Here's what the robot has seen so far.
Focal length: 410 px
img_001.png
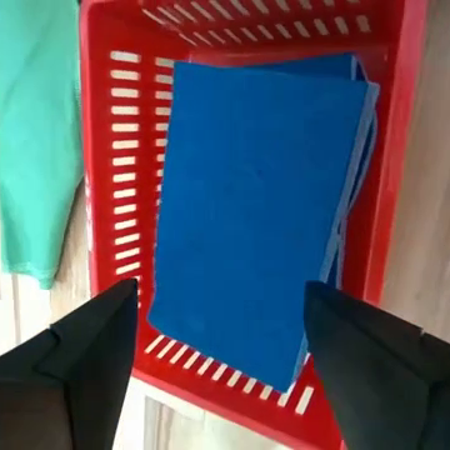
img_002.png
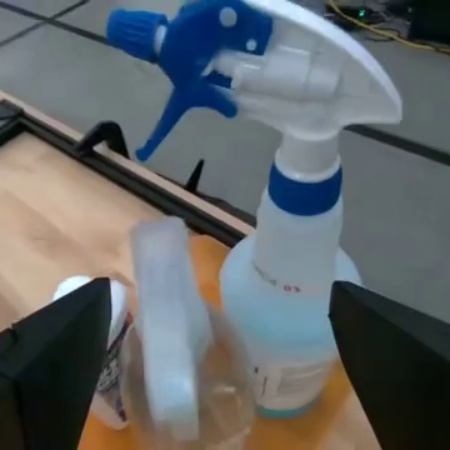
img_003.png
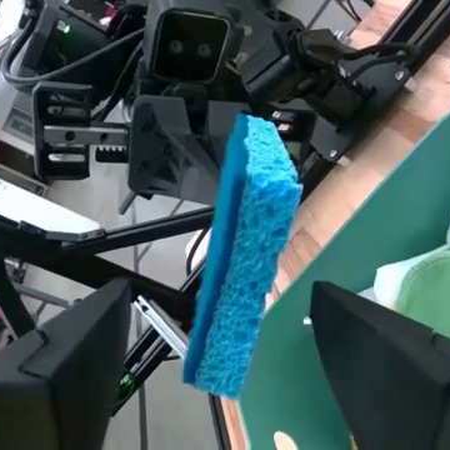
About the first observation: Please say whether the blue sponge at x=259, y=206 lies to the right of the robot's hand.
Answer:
yep
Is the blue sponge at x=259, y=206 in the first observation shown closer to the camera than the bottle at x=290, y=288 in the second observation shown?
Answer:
yep
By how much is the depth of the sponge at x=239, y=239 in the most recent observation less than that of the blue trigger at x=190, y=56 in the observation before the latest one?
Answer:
7.3 cm
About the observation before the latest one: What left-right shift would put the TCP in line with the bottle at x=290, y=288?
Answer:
4.5 cm right
